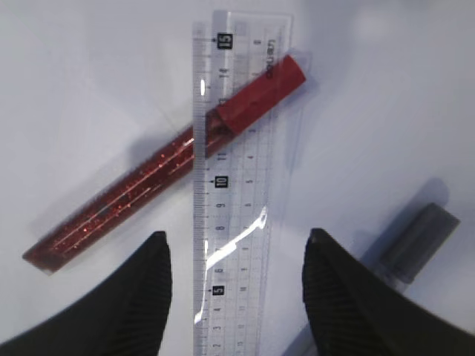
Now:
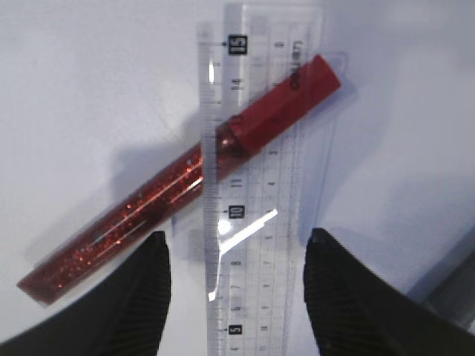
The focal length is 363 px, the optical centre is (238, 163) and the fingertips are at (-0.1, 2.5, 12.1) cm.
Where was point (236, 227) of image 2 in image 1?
[221, 195]
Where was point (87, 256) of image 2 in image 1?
[91, 227]
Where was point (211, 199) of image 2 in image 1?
[201, 171]
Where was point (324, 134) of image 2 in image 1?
[294, 121]
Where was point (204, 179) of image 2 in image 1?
[195, 154]
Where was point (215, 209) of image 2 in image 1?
[203, 179]
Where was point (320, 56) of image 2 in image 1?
[290, 56]
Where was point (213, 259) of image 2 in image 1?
[200, 224]
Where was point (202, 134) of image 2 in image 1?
[194, 114]
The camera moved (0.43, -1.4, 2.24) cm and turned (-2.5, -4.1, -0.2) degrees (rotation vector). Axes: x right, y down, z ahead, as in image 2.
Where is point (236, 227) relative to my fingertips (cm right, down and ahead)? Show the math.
In image 1: (221, 195)
Lens distortion: small
With the camera's turn undone = (221, 195) rotated by (2.5, 4.1, 0.2) degrees = (247, 179)
Shift in y = 179 - 227 = -48 px
Pixels from centre = 179 - 163 = 16 px
Depth = (focal length * move down - pixels from centre * move ahead) / shift = (363 * (-1.4) - 16 * 2.24) / (-48) = (-508.2 - 35.84) / (-48) = -544.04 / (-48) = 11.3 cm
Right of the camera = (x - centre x) * depth / focal length = (236 - 238) * 11.3 / 363 = -0.1 cm
Down from the camera = (y - centre y) * depth / focal length = (227 - 163) * 11.3 / 363 = 2.0 cm
Offset = (right, down, depth) - fingertips = (-0.1, 2.0, 11.3) - (-0.1, 2.5, 12.1) = (0.0, -0.5, -0.8) cm
Is that point where the fingertips would close? yes
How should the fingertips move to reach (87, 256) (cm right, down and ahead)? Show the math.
In image 1: (91, 227)
Lens distortion: small
With the camera's turn undone = (91, 227) rotated by (2.5, 4.1, 0.2) degrees = (121, 209)
Shift in y = 209 - 256 = -47 px
Pixels from centre = 209 - 163 = 46 px
Depth = (focal length * move down - pixels from centre * move ahead) / shift = (363 * (-1.4) - 46 * 2.24) / (-47) = (-508.2 - 103.04) / (-47) = -611.24 / (-47) = 13.0 cm
Right of the camera = (x - centre x) * depth / focal length = (87 - 238) * 13.0 / 363 = -5.4 cm
Down from the camera = (y - centre y) * depth / focal length = (256 - 163) * 13.0 / 363 = 3.3 cm
Offset = (right, down, depth) - fingertips = (-5.4, 3.3, 13.0) - (-0.1, 2.5, 12.1) = (-5.3, 0.8, 0.9) cm
Is that point where the fingertips would close? no
